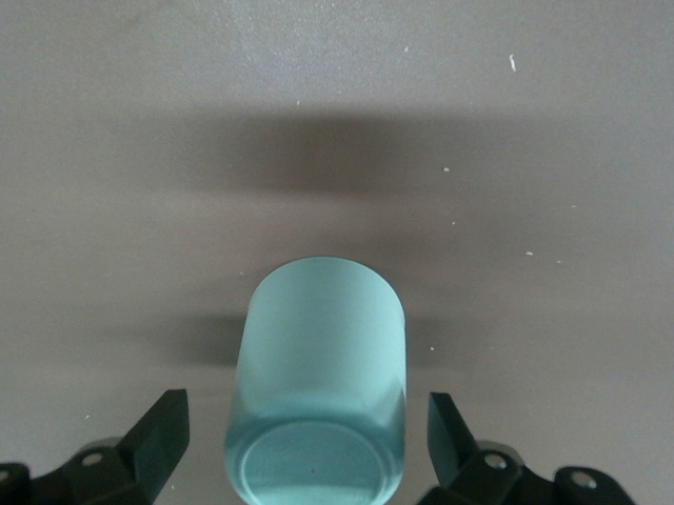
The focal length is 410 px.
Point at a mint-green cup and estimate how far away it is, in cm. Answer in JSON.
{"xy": [317, 430], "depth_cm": 10.9}
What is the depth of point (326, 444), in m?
0.11
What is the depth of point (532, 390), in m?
0.21
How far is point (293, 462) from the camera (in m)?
0.11
